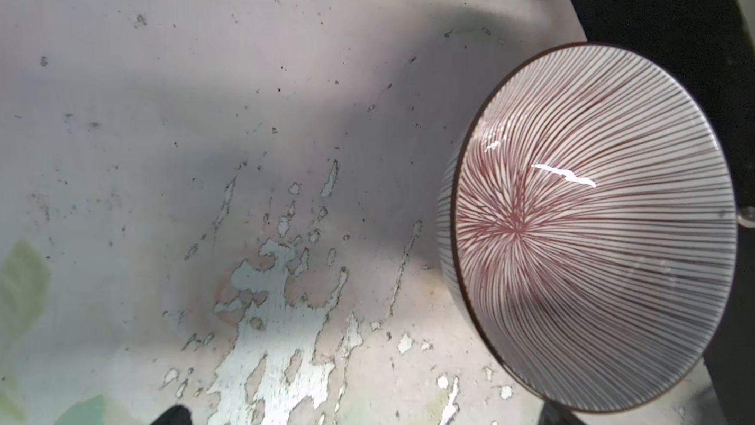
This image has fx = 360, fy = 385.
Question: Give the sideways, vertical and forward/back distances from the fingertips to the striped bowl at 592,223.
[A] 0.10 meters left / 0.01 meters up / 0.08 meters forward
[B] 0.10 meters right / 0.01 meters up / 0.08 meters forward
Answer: B

